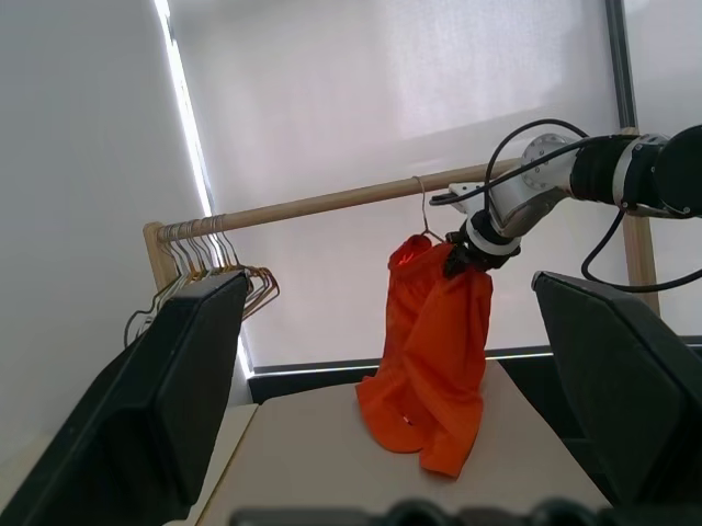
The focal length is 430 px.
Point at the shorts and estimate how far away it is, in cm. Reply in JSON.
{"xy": [433, 363], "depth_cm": 60.4}
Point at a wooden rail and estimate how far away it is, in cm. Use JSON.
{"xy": [318, 205], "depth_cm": 77.5}
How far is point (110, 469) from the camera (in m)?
0.060
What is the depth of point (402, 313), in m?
0.715
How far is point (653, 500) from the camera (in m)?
0.066
